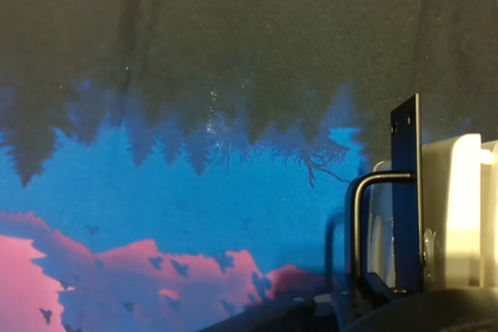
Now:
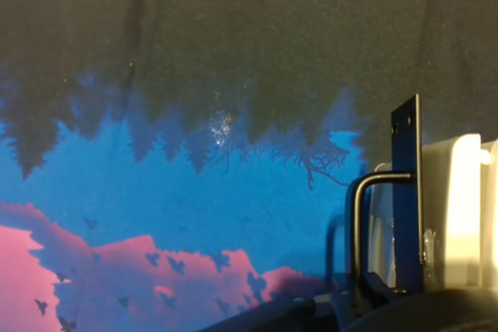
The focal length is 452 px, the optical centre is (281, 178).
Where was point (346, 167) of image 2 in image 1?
[346, 163]
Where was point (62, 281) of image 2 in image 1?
[66, 288]
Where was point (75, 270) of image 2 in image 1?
[78, 277]
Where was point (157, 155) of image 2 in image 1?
[157, 159]
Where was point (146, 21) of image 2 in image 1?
[141, 24]
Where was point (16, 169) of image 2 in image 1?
[15, 177]
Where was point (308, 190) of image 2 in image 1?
[309, 188]
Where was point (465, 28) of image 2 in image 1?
[461, 20]
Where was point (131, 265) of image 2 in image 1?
[135, 270]
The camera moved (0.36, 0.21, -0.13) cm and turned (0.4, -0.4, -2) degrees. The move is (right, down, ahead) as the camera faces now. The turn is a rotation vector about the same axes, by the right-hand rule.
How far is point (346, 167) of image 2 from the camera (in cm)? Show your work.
Same point in image 1: (346, 163)
Lens distortion: small
Without the rotation = (346, 163) rotated by (-0.4, 0.4, 2) degrees = (350, 168)
Parallax in x = 350 − 346 = 4 px, too small to triangulate
Depth ≈ 37.6 cm
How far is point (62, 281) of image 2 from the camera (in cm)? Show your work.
Same point in image 1: (66, 288)
Lens distortion: small
Without the rotation = (66, 288) rotated by (-0.4, 0.4, 2) degrees = (66, 283)
Parallax in x = 66 − 62 = 4 px, too small to triangulate
Depth ≈ 36.2 cm
